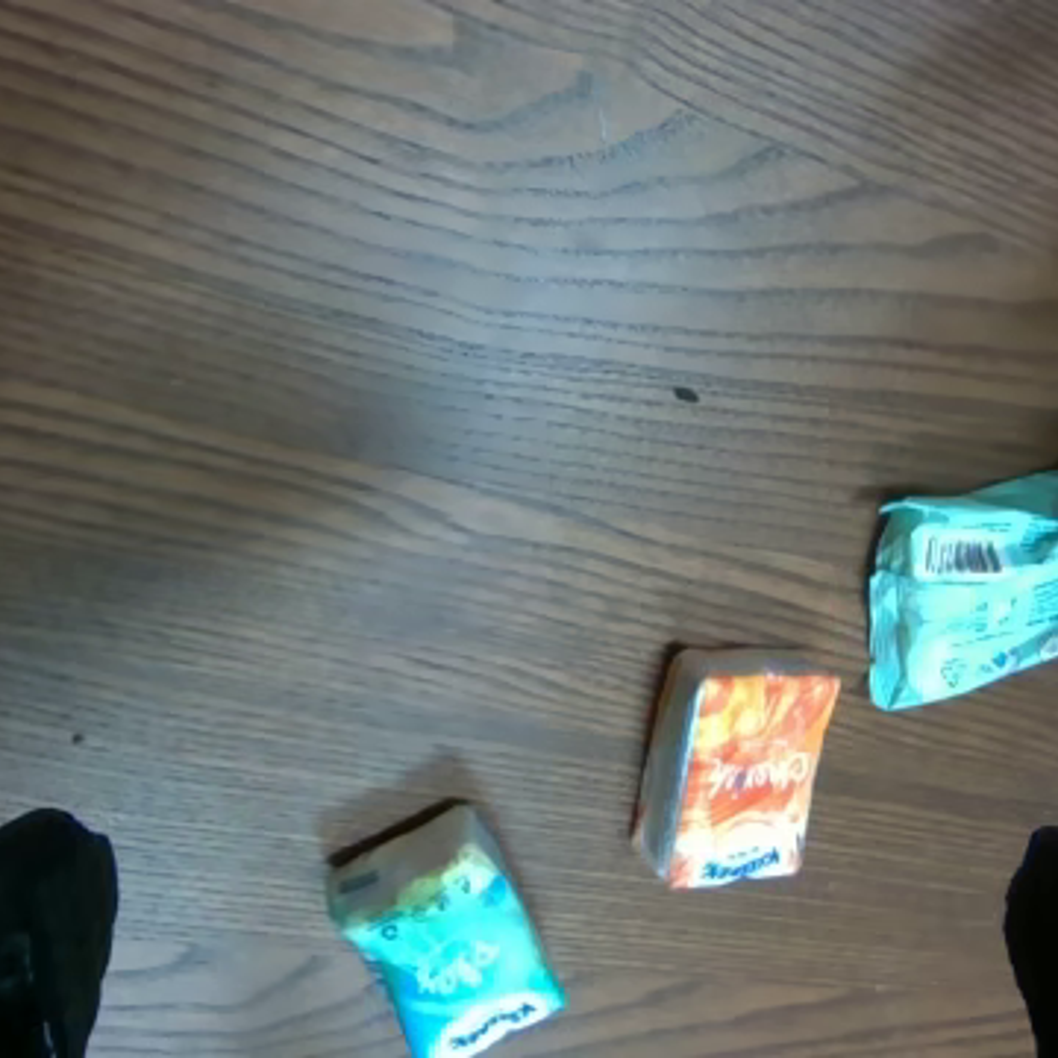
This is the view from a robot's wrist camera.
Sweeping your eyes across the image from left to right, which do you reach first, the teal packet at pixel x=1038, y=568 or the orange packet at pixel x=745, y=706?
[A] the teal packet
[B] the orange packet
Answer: B
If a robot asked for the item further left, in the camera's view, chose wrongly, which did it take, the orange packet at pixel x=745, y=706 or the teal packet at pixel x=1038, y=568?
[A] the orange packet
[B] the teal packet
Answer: B
